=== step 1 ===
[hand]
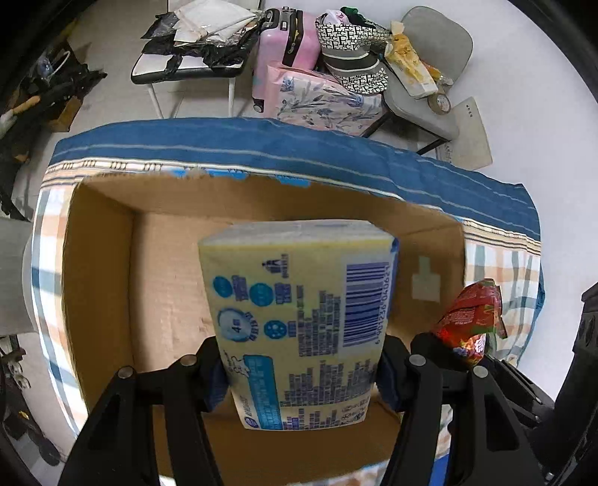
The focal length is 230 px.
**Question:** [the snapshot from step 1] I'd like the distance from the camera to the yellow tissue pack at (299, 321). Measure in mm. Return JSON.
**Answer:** {"estimate_mm": 74}

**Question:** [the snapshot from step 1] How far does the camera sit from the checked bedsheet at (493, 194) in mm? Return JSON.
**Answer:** {"estimate_mm": 342}

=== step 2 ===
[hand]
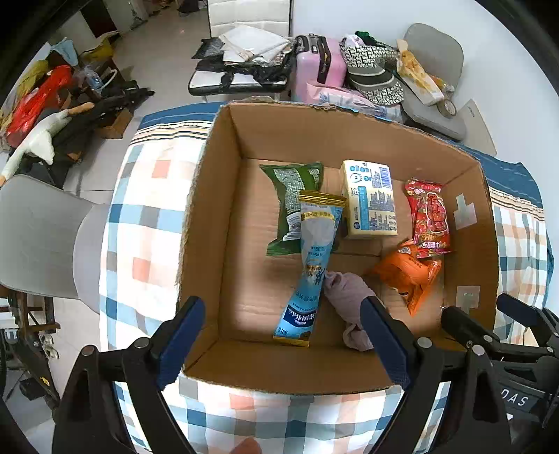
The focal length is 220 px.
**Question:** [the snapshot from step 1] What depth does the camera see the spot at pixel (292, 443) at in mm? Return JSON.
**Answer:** {"estimate_mm": 179}

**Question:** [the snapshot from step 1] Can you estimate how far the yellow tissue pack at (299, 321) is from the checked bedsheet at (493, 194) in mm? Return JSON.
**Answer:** {"estimate_mm": 504}

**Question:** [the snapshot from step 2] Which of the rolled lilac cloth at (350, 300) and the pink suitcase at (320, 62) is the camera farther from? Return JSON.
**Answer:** {"estimate": "pink suitcase"}

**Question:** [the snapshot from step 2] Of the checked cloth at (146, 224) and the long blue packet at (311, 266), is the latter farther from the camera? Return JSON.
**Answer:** {"estimate": false}

